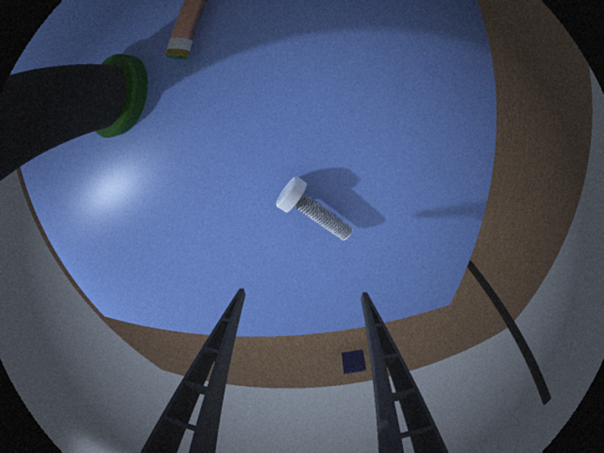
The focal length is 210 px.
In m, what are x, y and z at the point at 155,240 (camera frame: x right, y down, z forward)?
(-0.188, 0.018, 0.216)

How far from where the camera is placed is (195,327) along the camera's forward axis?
1.058 ft

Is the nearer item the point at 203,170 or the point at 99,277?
the point at 203,170

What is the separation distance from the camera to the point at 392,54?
0.382ft

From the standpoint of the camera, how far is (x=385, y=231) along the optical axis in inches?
8.14

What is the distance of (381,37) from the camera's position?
10.9 centimetres

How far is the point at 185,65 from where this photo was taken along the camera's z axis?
119 mm

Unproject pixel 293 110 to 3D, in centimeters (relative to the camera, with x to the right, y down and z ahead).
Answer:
(-0.7, -9.3, 14.8)

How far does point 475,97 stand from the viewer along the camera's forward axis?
0.124m

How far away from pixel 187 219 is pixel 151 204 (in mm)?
51

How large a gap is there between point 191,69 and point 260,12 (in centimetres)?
7.6

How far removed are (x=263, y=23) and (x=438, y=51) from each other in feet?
0.508

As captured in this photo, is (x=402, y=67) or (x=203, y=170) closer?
(x=402, y=67)

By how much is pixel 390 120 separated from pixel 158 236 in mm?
283

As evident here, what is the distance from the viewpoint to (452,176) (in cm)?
17.1

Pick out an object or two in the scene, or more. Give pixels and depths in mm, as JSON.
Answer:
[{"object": "bolt", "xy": [311, 209], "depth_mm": 170}, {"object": "battery", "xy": [187, 31], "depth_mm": 91}]

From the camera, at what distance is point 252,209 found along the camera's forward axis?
0.195 meters

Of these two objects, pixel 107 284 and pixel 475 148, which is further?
pixel 107 284
